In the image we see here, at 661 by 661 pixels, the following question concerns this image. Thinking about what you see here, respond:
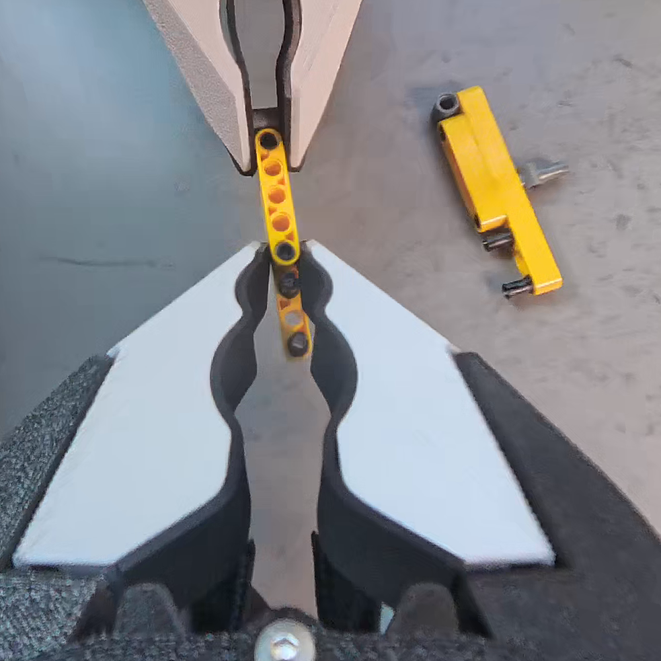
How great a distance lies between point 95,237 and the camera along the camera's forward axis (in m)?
0.180

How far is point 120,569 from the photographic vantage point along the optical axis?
6.3 cm

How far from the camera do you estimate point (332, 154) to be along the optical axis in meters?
0.182

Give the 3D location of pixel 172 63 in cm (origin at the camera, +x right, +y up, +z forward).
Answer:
(-5.9, 9.8, 18.8)

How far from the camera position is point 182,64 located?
131 mm

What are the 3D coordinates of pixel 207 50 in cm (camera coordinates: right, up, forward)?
(-3.1, 6.8, 12.5)

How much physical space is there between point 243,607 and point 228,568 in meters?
0.089

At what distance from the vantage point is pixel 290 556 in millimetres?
166

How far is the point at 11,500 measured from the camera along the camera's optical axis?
0.068 m

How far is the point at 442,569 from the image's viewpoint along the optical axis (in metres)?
0.066

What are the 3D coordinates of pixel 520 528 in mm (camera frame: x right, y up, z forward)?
(23, -24, 70)

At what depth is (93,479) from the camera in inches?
2.82

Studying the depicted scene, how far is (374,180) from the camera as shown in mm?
181

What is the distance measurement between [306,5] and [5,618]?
5.21 inches
